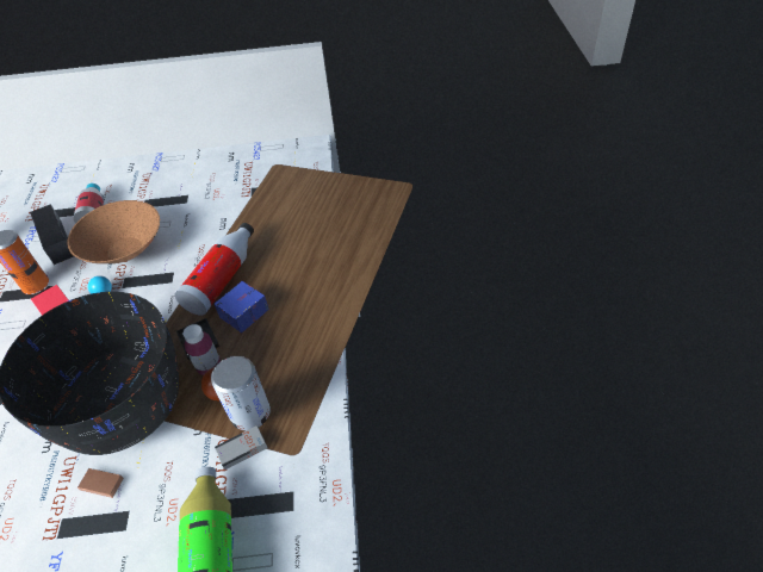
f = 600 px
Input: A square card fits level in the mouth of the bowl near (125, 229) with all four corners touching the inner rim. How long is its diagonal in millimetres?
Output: 179
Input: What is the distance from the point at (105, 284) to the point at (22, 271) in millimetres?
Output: 158
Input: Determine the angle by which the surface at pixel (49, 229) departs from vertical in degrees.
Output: 90
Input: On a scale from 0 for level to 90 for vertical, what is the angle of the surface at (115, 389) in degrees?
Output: 0
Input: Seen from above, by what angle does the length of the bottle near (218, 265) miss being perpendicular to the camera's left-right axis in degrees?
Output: 26
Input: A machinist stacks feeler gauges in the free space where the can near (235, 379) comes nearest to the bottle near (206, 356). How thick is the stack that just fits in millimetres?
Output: 81
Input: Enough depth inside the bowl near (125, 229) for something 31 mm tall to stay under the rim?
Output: yep
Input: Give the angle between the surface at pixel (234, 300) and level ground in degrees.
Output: 0
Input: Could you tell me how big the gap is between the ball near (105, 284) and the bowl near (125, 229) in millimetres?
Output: 23
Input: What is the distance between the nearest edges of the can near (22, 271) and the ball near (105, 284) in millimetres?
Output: 105
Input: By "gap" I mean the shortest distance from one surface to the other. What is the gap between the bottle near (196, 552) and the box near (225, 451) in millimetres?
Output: 16
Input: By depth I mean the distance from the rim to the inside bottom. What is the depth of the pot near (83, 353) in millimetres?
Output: 129
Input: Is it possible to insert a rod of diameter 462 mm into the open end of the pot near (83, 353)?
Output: nope
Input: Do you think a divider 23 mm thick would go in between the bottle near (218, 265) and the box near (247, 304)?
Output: nope
